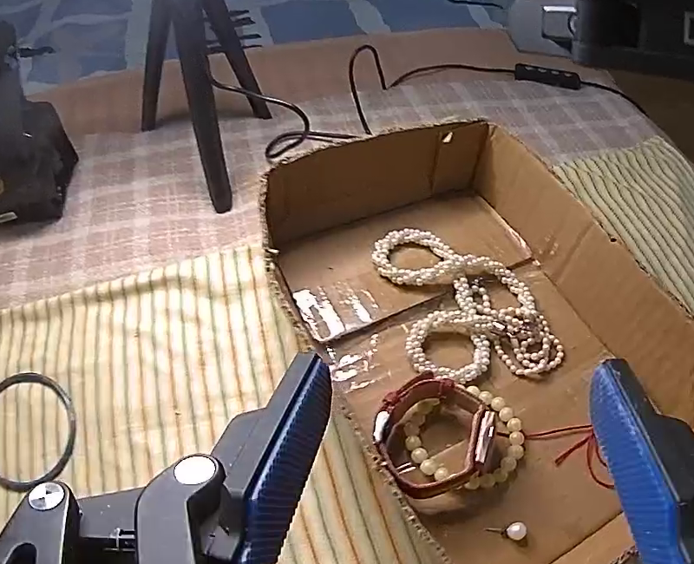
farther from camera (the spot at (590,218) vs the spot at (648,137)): The spot at (648,137).
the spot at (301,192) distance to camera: 0.320 m.
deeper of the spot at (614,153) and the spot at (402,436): The spot at (614,153).
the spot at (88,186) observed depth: 0.382 m.
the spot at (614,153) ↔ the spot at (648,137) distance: 0.068 m.
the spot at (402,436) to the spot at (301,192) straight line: 0.153 m.
